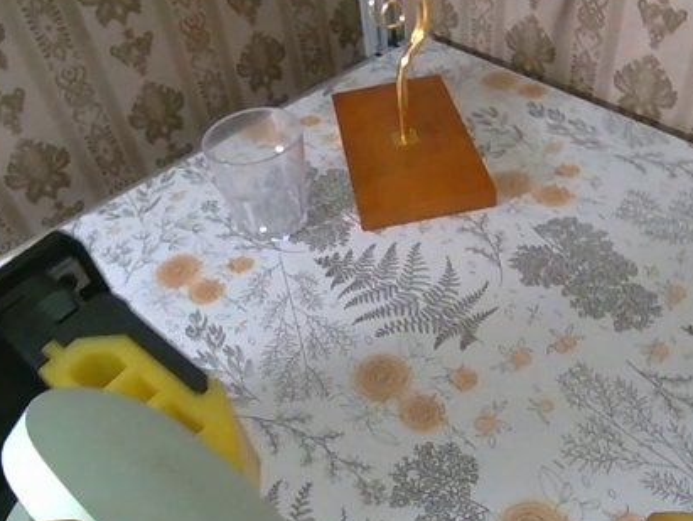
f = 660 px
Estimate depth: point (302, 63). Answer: Estimated at 84.2 cm.
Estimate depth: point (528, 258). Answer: Estimated at 52.9 cm.
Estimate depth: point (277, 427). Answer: Estimated at 44.7 cm.
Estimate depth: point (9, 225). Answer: Estimated at 69.5 cm.
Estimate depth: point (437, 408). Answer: Estimated at 44.0 cm.
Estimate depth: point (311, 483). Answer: Estimated at 41.2 cm.
